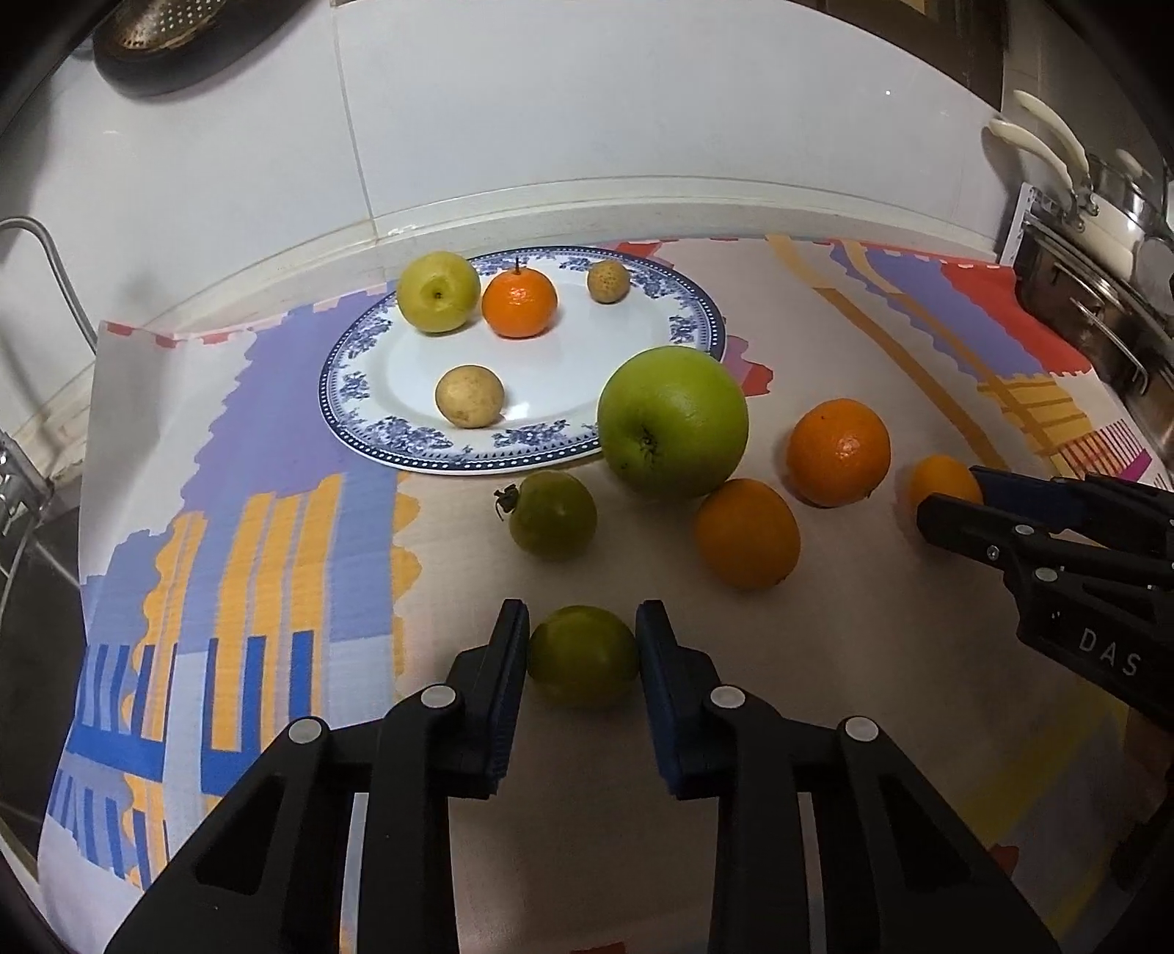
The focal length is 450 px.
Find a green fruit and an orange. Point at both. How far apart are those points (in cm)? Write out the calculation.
Green fruit: pixel (674, 422), depth ≈ 12.4 cm
Orange: pixel (743, 528), depth ≈ 12.4 cm
Difference across the image ≈ 3.6 cm
Depth difference = 12.4 - 12.4 = 0.0 cm
Total distance = sqrt(difference across the image^2 + depth difference^2) = sqrt(3.6^2 + 0.0^2) = 3.6 cm
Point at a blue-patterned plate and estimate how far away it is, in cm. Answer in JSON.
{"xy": [381, 372], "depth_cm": 21.8}
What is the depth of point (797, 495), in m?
0.161
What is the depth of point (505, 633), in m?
0.101
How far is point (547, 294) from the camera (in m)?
0.220
